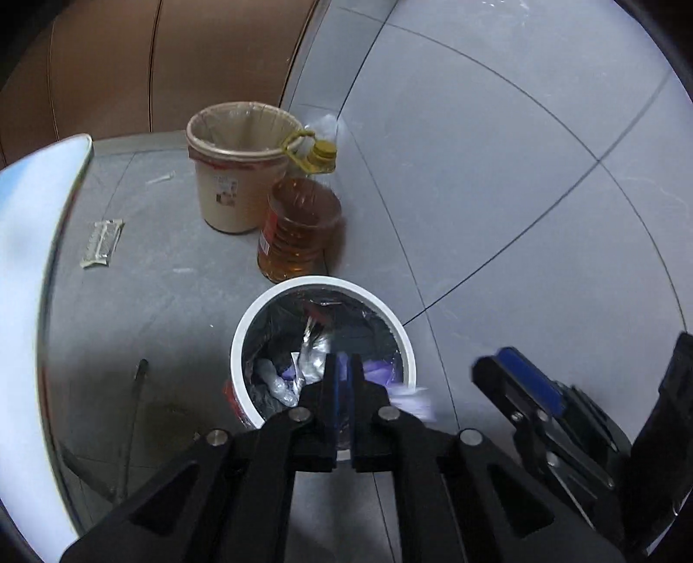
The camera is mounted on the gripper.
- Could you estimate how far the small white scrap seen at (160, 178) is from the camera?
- 25.9 in
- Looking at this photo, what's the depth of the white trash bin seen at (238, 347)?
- 11.3 in
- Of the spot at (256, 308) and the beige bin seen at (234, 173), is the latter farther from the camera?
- yes
